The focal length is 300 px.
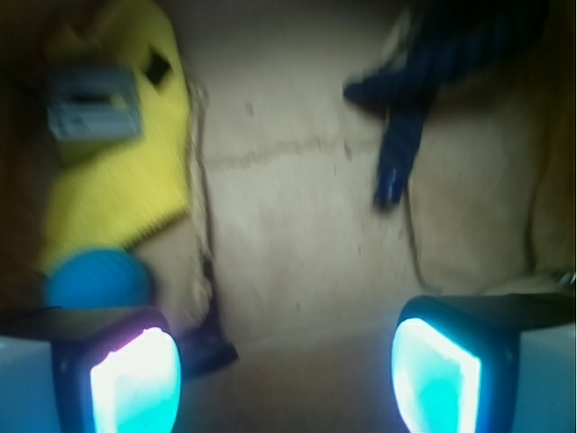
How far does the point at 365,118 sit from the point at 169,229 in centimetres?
13.8

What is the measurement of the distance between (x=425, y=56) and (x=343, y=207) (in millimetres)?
101

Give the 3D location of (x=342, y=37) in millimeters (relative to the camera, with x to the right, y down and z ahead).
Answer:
(47, -127, 200)

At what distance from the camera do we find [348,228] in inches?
6.78

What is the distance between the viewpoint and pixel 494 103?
17.1 cm

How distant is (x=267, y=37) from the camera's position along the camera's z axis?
0.652ft

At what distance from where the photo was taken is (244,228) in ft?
0.562

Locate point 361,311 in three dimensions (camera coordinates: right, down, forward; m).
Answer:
(0.049, 0.050, 0.163)

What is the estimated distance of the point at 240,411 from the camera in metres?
0.151

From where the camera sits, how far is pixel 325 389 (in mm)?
154

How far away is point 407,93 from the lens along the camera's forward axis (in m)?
0.173

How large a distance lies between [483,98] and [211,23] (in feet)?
0.609

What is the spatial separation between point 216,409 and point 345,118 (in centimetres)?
18.3

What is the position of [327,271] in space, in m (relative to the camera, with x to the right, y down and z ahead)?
(0.030, 0.029, 0.167)

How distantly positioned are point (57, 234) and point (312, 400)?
0.168m

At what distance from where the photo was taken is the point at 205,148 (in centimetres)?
18.1

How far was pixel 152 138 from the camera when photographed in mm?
165
